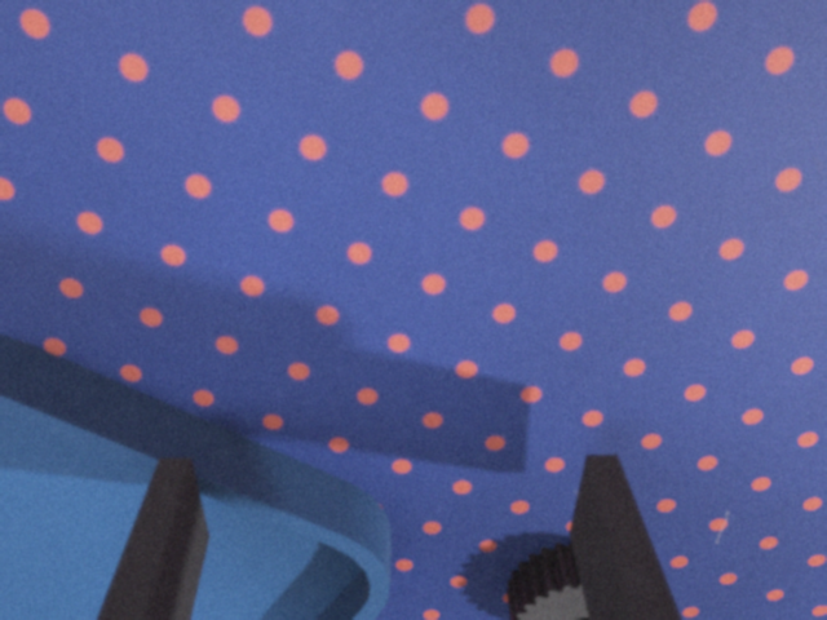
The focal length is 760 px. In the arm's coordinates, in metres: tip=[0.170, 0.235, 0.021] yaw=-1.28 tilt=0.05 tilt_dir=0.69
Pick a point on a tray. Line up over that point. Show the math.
Tray: at (101, 496)
Going straight down, the gripper lands at: (392, 443)
Gap right in the picture: about -0.054 m
Gap up in the picture: about -0.011 m
Picture right, in the arm's axes = (cos(yaw), sin(yaw)) = (cos(-1.28), sin(-1.28)) = (0.287, -0.958)
Picture up, in the arm's axes = (-sin(yaw), cos(yaw)) = (0.958, 0.287)
Move = gap right * picture right + gap up * picture up = -0.054 * (0.287, -0.958) + (-0.011) * (0.958, 0.287) = (-0.026, 0.049) m
New position = tip + move = (0.170, 0.235) + (-0.026, 0.049) = (0.144, 0.284) m
Length of the move = sqrt((-0.026)^2 + 0.049^2) = 0.055 m
Already lined up (within 0.02 m)? 0.055 >= 0.02, so no
